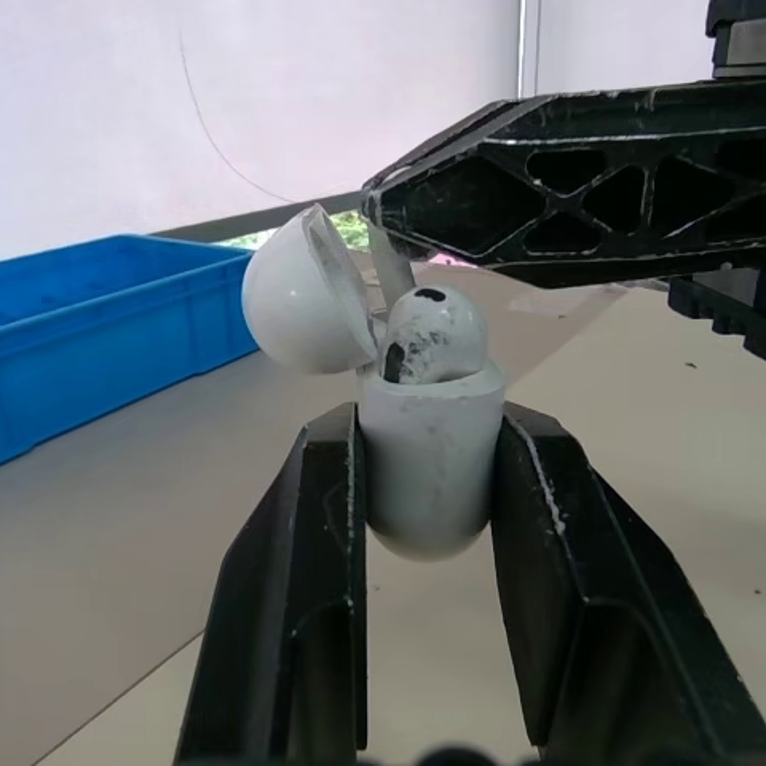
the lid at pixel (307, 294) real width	1.6 centimeters
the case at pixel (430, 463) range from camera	7.9 centimeters
